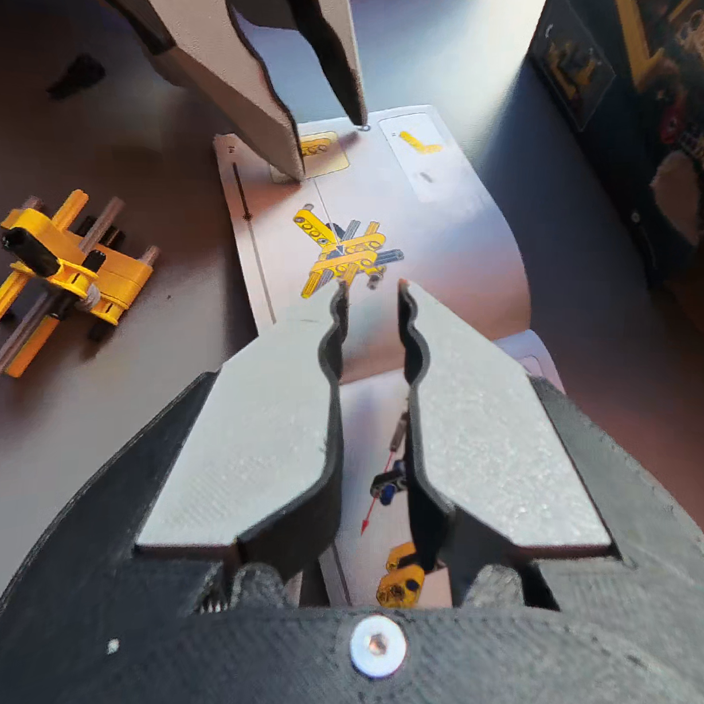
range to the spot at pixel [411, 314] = 12 centimetres
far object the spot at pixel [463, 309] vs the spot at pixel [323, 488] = the spot at pixel [463, 309]
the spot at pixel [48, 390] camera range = 16 centimetres
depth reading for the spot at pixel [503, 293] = 18 centimetres
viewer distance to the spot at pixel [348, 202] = 19 centimetres
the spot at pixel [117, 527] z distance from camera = 7 centimetres
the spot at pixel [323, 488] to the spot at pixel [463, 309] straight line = 12 centimetres
